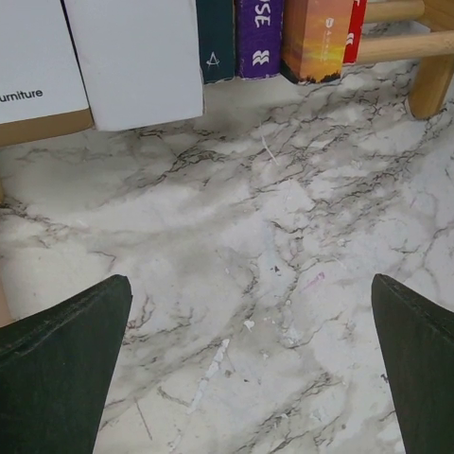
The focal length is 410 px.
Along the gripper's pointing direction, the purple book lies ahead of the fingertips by ten centimetres.
